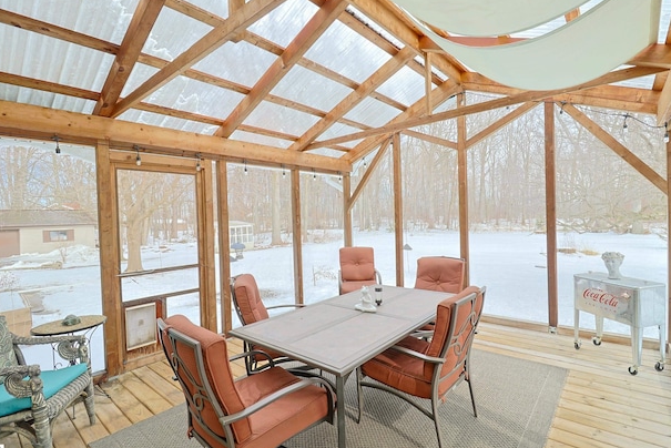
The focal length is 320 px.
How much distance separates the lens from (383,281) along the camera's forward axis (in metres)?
5.74

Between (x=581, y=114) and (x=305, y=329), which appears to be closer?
(x=305, y=329)

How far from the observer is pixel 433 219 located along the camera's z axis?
5233mm

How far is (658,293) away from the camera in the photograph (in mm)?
2974

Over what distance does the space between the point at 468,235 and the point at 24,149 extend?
5.29 m

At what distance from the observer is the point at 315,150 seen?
216 inches

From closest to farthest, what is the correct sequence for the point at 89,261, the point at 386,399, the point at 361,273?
the point at 386,399, the point at 89,261, the point at 361,273

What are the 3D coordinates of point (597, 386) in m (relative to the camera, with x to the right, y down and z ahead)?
(2.35, 1.46, 2.83)

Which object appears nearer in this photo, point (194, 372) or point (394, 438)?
point (194, 372)

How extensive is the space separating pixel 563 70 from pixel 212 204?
386 centimetres

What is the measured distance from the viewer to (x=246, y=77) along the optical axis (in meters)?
3.43

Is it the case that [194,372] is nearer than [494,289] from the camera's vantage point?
Yes

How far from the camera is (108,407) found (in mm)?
2867

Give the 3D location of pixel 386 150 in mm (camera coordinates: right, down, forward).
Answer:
(916, -1318, 5695)

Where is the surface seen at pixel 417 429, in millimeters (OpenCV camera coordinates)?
(607, 1515, 2358)

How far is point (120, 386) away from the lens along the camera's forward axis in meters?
3.23

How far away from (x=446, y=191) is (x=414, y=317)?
2.92 metres

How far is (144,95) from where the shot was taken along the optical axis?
2.93 m

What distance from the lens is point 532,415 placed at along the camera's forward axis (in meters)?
2.46

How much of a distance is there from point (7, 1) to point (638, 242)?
6070 millimetres

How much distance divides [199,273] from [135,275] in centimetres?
71

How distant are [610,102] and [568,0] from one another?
9.37ft

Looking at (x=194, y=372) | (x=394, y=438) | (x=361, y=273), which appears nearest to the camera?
(x=194, y=372)
